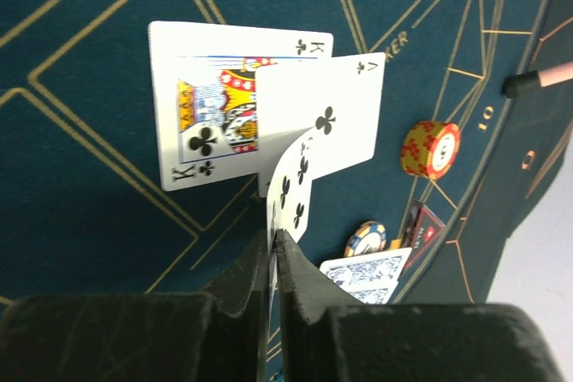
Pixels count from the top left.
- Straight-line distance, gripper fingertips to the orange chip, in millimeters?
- Looks like 141 mm.
